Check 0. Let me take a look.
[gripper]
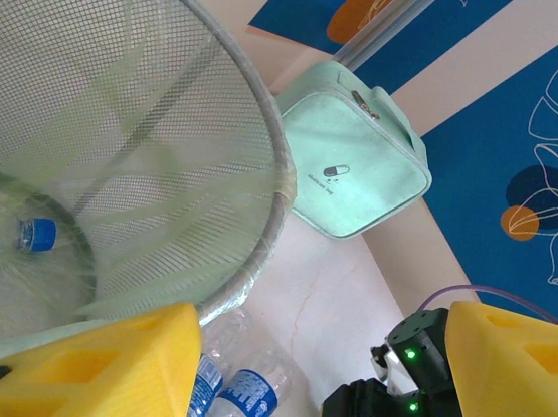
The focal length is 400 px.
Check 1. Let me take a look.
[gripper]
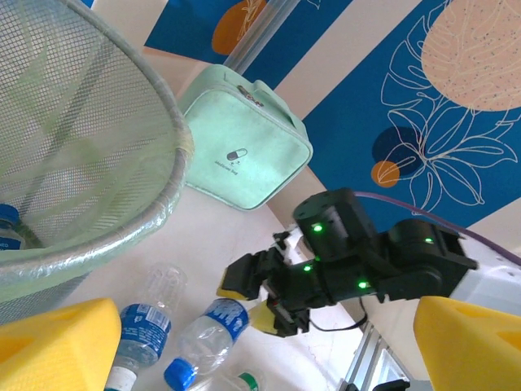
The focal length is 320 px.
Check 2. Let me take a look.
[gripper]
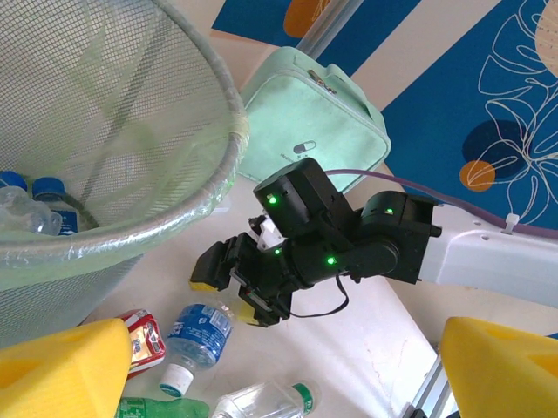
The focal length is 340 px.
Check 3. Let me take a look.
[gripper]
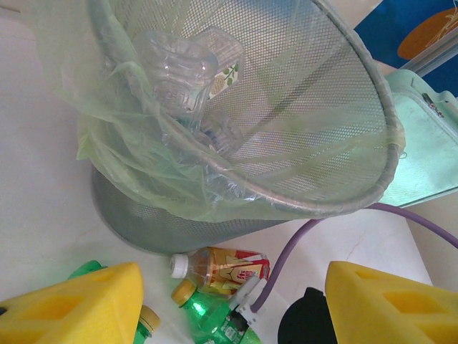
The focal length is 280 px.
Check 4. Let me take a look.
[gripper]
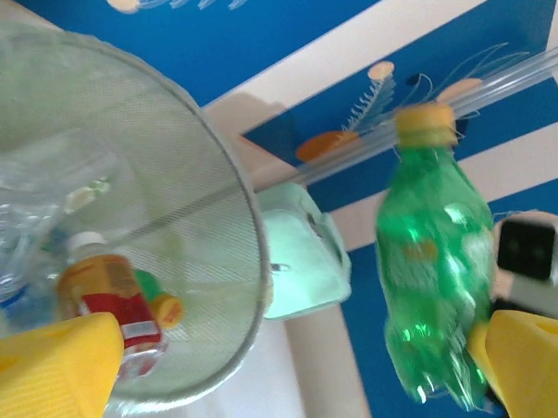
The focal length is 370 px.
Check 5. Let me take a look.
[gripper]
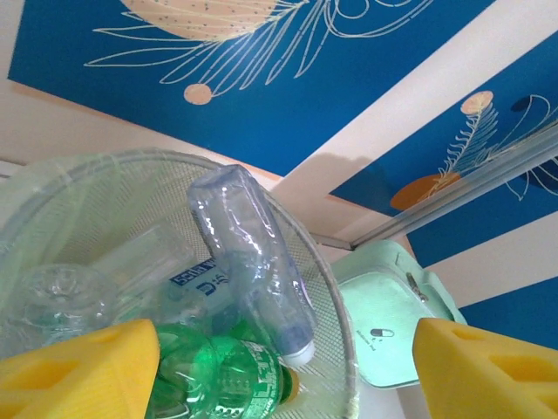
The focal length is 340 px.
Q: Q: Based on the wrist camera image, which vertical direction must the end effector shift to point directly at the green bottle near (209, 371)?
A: down
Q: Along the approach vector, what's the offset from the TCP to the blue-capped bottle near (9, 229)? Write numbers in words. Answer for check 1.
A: nine inches
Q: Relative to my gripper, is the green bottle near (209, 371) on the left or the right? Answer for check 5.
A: left
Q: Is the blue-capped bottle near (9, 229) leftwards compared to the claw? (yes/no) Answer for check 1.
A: yes
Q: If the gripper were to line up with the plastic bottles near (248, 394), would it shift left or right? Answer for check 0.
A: left
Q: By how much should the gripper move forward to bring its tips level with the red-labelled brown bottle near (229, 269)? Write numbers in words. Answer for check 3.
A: eight inches
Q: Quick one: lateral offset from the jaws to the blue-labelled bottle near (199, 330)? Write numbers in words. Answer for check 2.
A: four inches left
